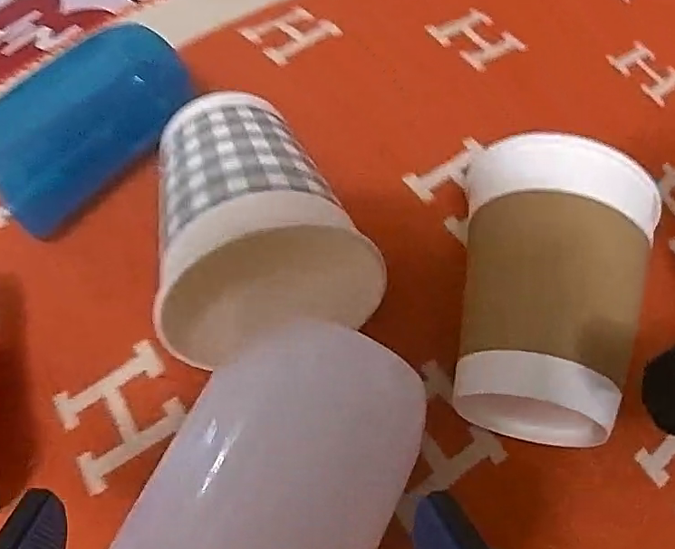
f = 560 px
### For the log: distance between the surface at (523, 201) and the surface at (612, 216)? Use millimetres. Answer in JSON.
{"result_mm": 30}

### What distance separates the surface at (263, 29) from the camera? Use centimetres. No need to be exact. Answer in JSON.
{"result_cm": 32}

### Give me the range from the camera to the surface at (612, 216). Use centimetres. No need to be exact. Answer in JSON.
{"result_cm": 16}

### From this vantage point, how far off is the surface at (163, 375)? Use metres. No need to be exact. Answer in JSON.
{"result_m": 0.20}

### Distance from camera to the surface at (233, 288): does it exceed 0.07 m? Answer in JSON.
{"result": true}

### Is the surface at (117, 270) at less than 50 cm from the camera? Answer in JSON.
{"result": true}

